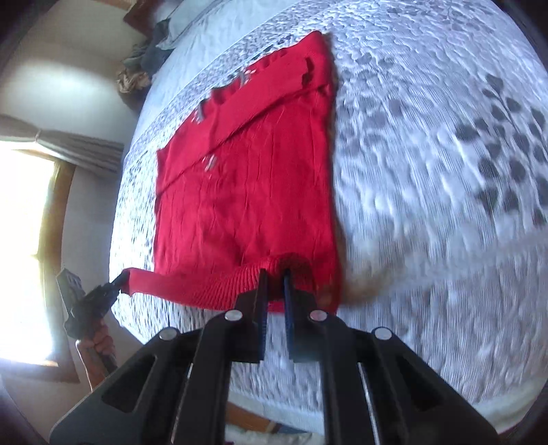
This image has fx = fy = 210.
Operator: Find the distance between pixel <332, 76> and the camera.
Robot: Approximately 22.6 centimetres.
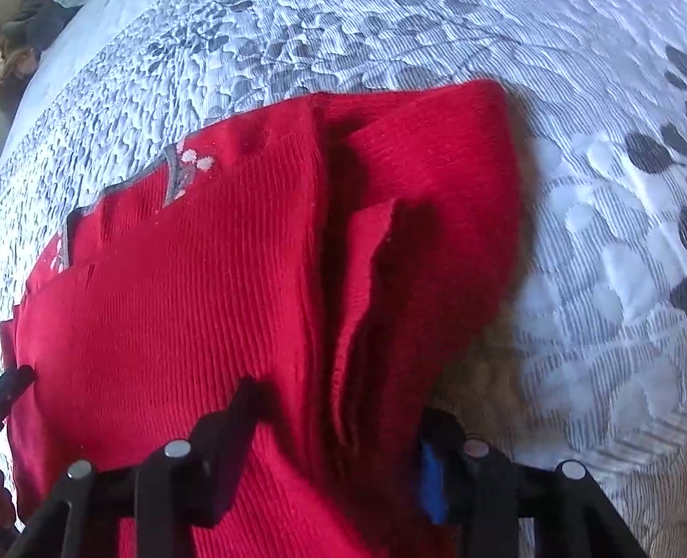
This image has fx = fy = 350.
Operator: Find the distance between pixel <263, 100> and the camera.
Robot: Approximately 20.1 centimetres.
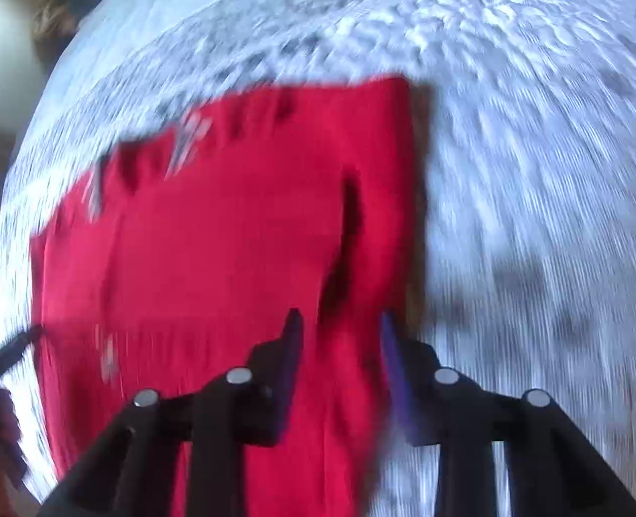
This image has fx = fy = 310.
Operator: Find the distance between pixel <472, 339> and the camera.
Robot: Approximately 12.5 centimetres.
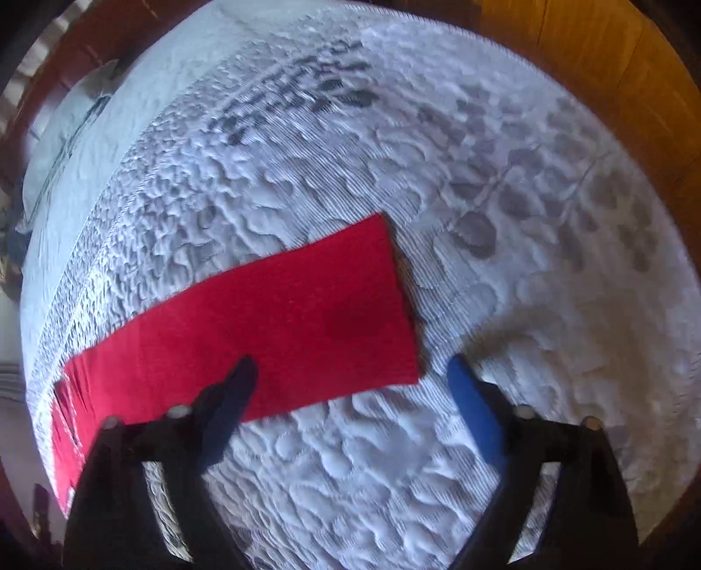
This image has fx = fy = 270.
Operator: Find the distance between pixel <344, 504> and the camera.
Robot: Approximately 11.0 centimetres.
